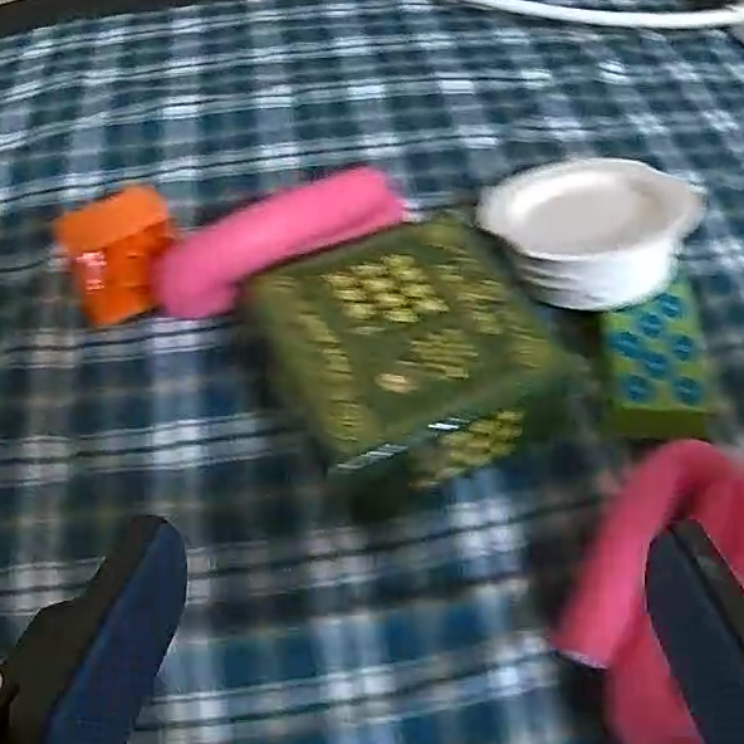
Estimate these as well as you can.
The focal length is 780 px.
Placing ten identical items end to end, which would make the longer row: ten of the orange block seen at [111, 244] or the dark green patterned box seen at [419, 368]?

the dark green patterned box

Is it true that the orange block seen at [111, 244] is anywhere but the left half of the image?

no

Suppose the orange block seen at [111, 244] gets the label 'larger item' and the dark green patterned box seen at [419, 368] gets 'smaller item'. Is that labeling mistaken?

yes

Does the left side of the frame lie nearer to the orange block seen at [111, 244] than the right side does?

yes

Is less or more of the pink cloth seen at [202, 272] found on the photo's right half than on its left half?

less

